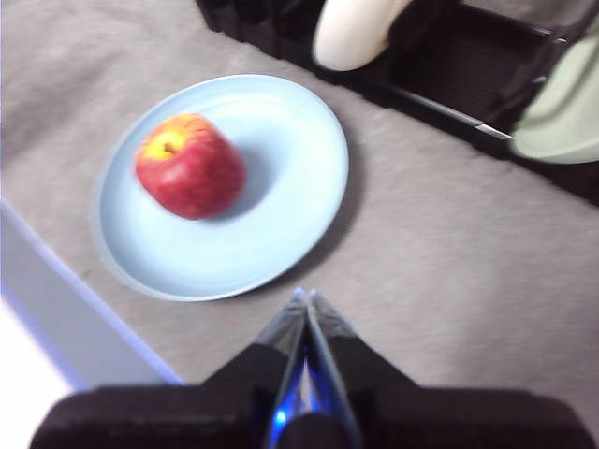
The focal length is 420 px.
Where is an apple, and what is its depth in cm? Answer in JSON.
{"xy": [192, 170], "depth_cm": 28.0}
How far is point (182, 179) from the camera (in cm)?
27.9
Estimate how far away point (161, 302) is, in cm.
31.1
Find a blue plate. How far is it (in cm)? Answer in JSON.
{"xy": [287, 136], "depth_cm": 35.1}
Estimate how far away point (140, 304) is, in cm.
31.3
